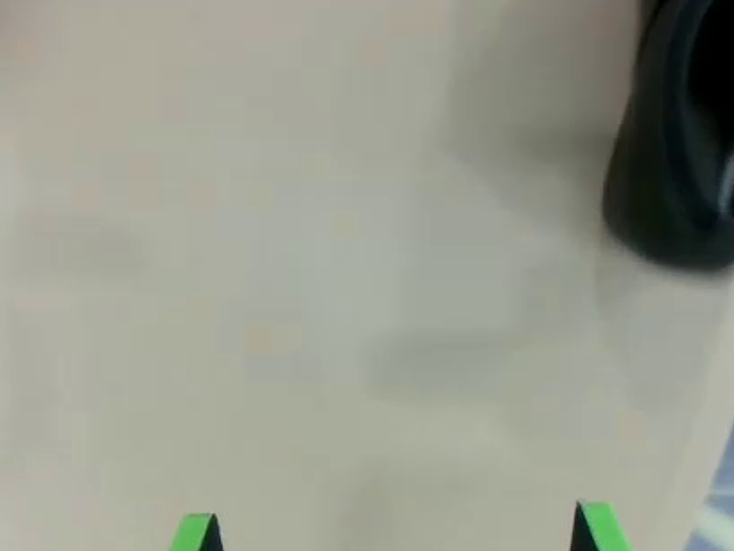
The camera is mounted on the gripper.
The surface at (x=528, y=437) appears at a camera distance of 32.6 centimetres.
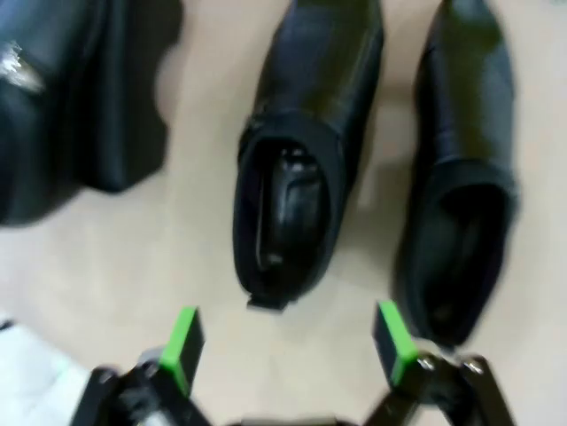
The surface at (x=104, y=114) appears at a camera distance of 21.5 centimetres.
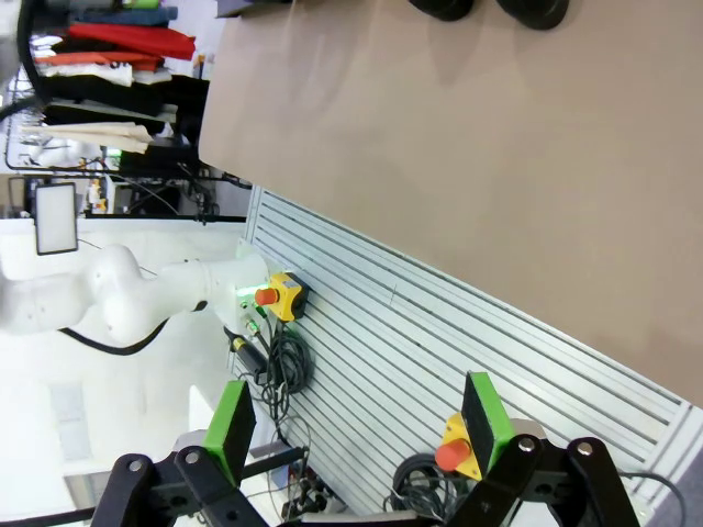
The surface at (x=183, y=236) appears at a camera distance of 114.1 centimetres.
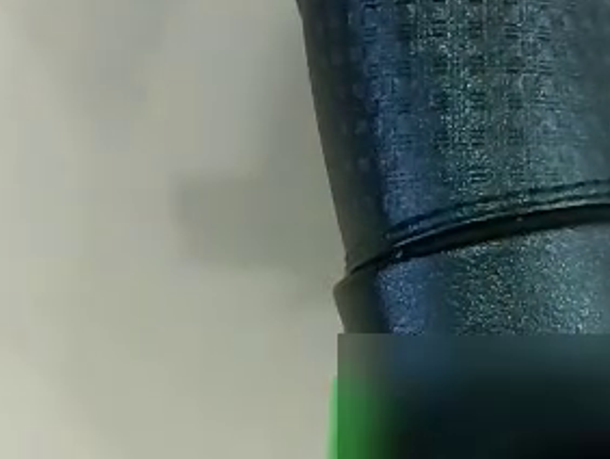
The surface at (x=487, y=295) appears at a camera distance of 10.2 centimetres.
